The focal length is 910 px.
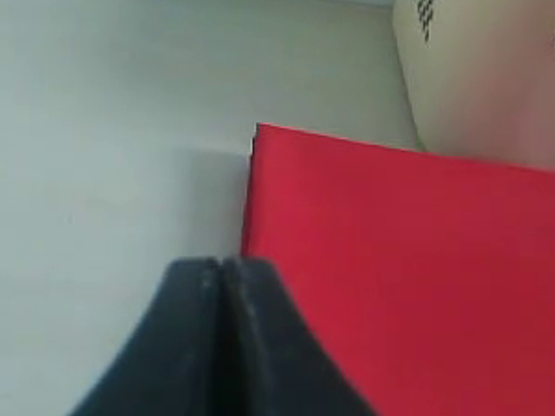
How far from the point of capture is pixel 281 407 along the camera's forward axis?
0.08 m

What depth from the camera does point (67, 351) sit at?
1.210 feet

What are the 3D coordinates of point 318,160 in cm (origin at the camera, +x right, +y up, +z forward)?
(2.1, 2.5, 48.3)

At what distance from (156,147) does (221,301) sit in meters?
0.39

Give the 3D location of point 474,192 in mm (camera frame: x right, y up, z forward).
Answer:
(100, 9, 476)

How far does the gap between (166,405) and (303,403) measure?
0.040 feet

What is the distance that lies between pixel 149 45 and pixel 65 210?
18.2 centimetres

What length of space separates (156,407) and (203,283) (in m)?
0.03

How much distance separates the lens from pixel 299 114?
54.0 cm

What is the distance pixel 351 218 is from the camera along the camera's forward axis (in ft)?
1.48

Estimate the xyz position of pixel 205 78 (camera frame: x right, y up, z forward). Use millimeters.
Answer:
(-44, 79, 558)

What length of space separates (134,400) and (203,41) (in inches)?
20.80

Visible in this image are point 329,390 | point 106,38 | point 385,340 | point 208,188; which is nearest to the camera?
point 329,390

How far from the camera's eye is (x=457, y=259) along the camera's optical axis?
438 millimetres

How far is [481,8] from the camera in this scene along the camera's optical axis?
44.9cm

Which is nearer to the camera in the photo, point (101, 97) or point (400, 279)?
point (400, 279)

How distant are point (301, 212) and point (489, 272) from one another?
9.0cm

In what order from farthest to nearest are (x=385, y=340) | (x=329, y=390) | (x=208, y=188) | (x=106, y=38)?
(x=106, y=38), (x=208, y=188), (x=385, y=340), (x=329, y=390)

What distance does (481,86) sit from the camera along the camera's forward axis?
467 mm

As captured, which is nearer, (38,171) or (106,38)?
(38,171)

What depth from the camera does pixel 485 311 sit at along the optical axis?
16.37 inches

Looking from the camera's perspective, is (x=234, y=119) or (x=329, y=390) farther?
(x=234, y=119)

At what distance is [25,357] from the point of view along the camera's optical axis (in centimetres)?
36.3
